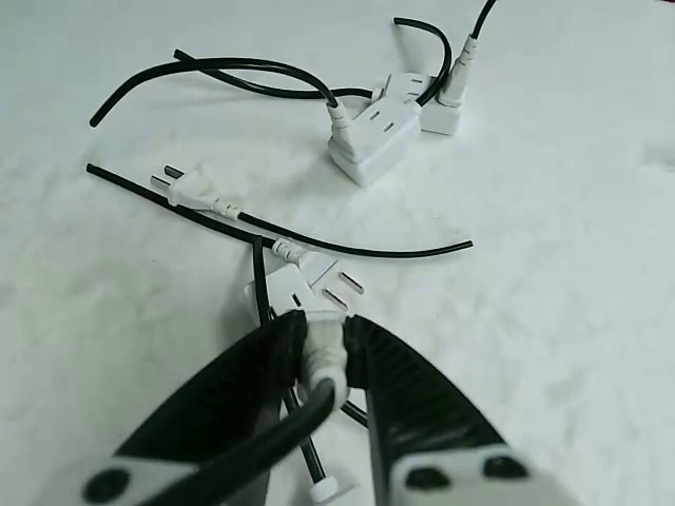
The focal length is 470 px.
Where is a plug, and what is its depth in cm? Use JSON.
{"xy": [369, 142], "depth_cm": 25.9}
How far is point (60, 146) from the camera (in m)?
0.286
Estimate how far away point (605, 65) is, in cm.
32.2
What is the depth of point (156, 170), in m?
0.278
